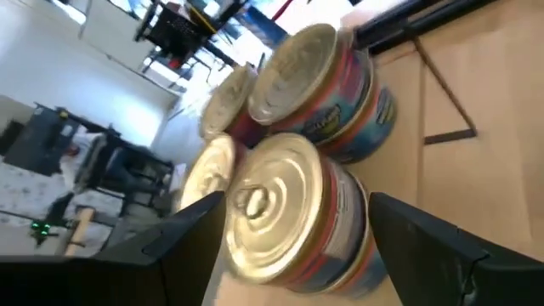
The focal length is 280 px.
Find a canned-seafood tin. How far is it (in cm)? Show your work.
Location: (295, 228)
Endpoints: (281, 286), (308, 140)
Size in pixels = √((308 − 281)² + (286 − 140)²) = 148 px
True size ≈ 7.9 cm
Depth = focal length × true size ÷ size in pixels = 280 × 7.9 ÷ 148 = 14.9 cm
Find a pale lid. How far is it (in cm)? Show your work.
Location: (274, 194)
Endpoints: (238, 275), (305, 139)
Size in pixels = √((305 − 238)² + (275 − 139)²) = 152 px
True size ≈ 8.4 cm
Depth = focal length × true size ÷ size in pixels = 280 × 8.4 ÷ 152 = 15.5 cm
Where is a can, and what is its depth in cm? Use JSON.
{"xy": [312, 84], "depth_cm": 17.0}
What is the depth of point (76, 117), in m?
2.31
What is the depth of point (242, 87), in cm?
24.9
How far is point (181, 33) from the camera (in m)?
2.27
